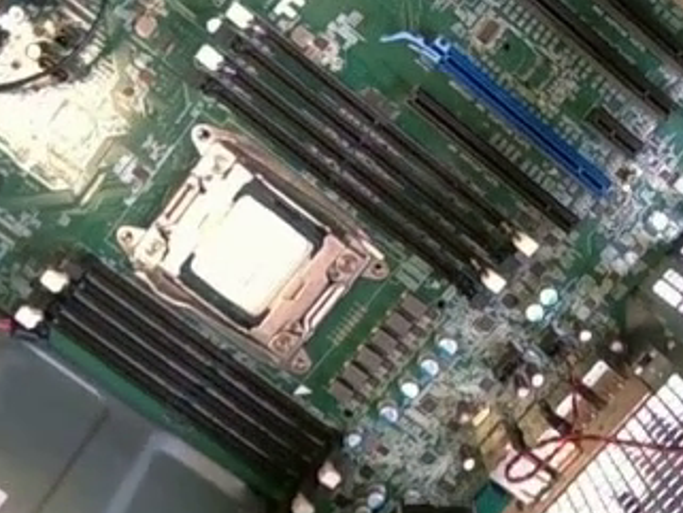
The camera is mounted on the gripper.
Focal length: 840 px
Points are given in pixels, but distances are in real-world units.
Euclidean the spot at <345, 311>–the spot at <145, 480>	4.3 in
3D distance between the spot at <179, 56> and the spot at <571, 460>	9.3 in
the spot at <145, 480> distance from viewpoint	13.7 in
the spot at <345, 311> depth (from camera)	14.6 in
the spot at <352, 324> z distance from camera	14.6 in
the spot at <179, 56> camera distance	13.6 in
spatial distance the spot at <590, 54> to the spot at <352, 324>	5.9 in
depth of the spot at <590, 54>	13.1 in
